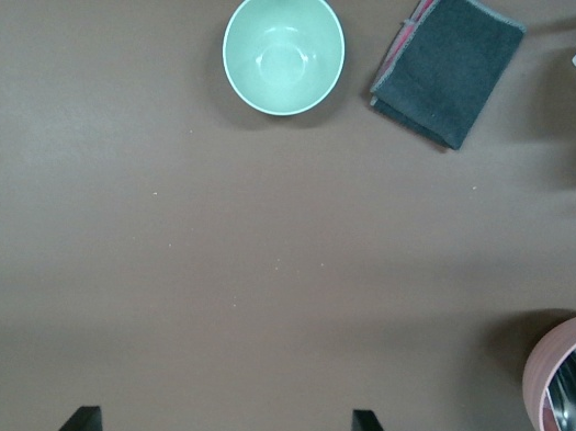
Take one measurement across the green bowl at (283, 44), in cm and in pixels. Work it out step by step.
Actual size ≈ 12.0 cm
Opposite edges: (223, 57), (343, 57)
Size in the image = 343 - 223 = 120 px
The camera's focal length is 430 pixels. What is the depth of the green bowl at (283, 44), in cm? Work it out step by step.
Depth = focal length * actual size / size in the image = 430 * 12.0 / 120 = 43.0 cm
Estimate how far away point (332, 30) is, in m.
0.417
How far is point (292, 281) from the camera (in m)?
0.514
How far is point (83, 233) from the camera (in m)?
0.510
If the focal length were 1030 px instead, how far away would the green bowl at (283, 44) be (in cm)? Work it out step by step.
Depth = focal length * actual size / size in the image = 1030 * 12.0 / 120 = 103.0 cm
